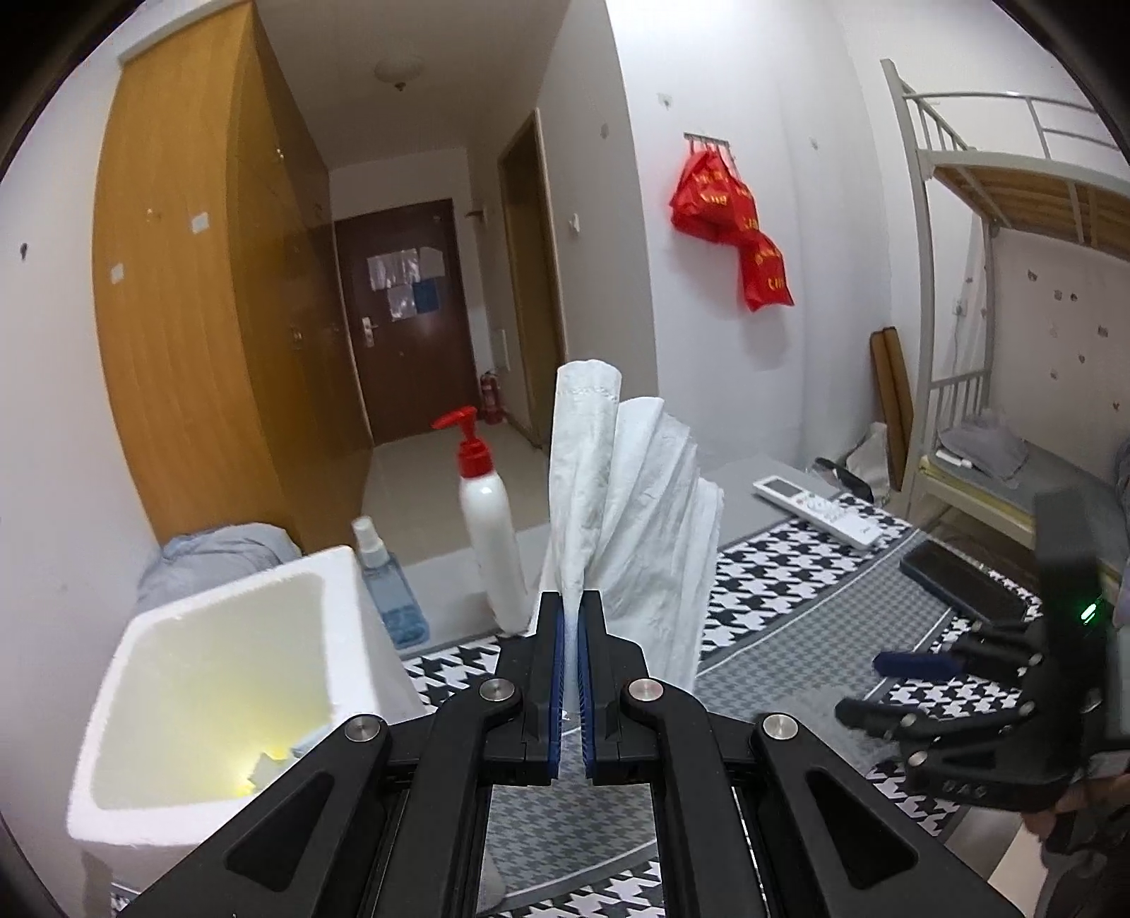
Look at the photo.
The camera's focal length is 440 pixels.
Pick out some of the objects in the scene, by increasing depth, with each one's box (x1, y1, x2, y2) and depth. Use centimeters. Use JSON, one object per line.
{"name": "white pump bottle", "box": [433, 406, 532, 634], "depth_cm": 32.9}
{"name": "white remote control", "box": [753, 475, 881, 550], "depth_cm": 43.6}
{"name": "red plastic bag", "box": [670, 148, 737, 242], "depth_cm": 107.2}
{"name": "red plastic bag", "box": [739, 232, 794, 311], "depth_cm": 128.0}
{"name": "brown door", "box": [499, 117, 564, 446], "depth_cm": 242.5}
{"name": "brown door", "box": [335, 200, 479, 443], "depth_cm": 310.5}
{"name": "red fire extinguisher", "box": [480, 371, 504, 424], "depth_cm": 365.4}

